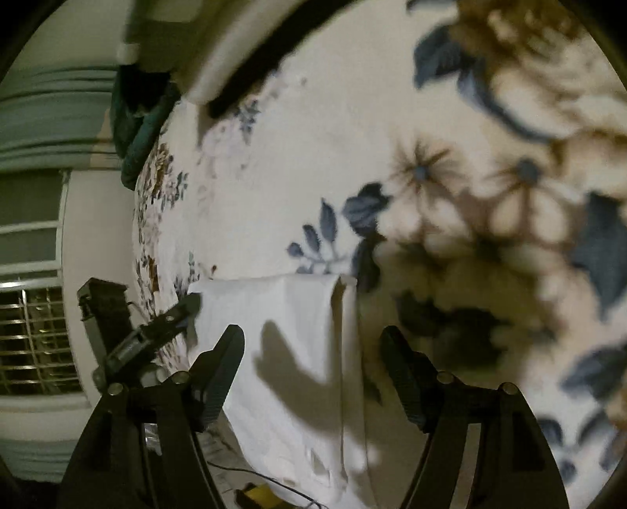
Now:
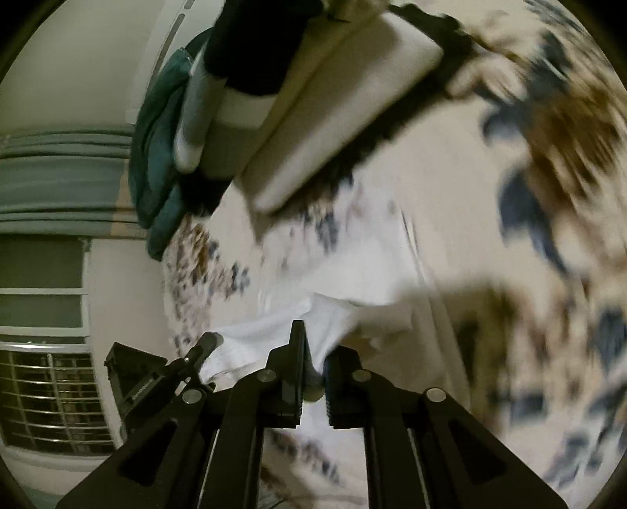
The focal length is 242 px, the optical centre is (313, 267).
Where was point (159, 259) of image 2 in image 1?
[132, 186]
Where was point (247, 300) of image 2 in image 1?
[184, 205]
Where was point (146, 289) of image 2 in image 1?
[118, 219]
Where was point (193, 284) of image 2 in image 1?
[151, 203]
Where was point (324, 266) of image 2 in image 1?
[240, 152]
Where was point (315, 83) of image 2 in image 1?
out of view
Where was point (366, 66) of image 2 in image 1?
out of view
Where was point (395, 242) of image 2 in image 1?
[300, 115]
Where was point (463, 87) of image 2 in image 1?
out of view
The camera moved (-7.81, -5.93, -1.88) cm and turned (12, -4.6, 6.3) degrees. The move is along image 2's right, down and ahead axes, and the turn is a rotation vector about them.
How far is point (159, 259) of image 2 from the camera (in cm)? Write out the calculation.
Same point in image 1: (132, 186)
Lens distortion: too large to triangulate
Depth by eye ≈ 111.7 cm
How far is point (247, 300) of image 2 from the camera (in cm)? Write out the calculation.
Same point in image 1: (184, 205)
Lens distortion: too large to triangulate
Depth by eye ≈ 40.0 cm
